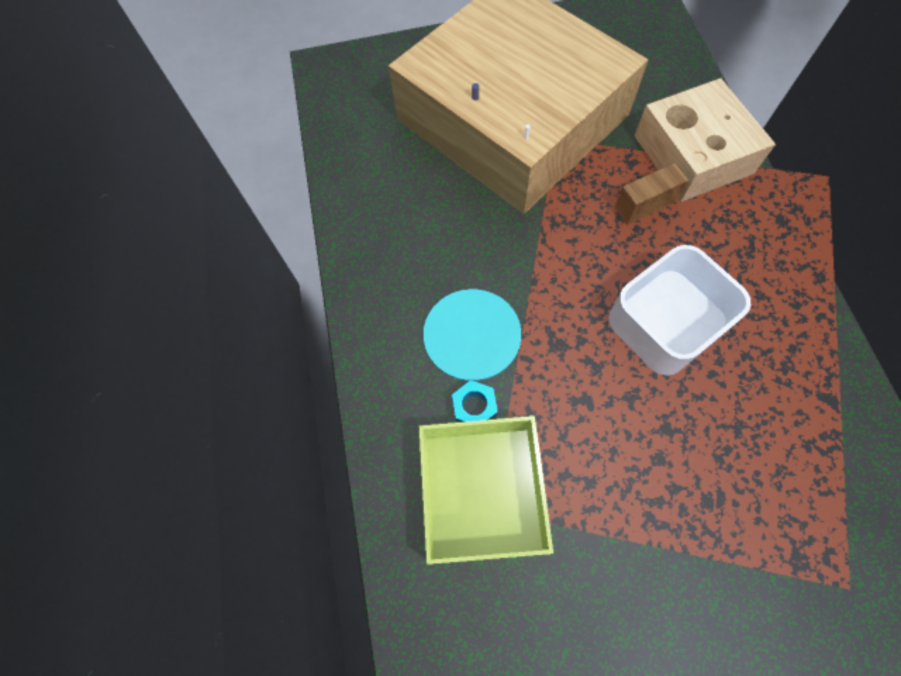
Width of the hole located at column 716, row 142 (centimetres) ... 2.1 cm
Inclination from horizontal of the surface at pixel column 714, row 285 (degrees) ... 90°
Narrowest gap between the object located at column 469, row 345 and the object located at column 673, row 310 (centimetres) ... 9.0 cm
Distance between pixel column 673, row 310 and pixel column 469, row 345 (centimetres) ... 21.0 cm
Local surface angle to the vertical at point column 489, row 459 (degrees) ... 90°
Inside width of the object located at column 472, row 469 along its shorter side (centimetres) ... 9.5 cm
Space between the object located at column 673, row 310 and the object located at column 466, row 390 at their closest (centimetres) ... 14.0 cm
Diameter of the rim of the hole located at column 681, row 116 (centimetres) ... 3.4 cm
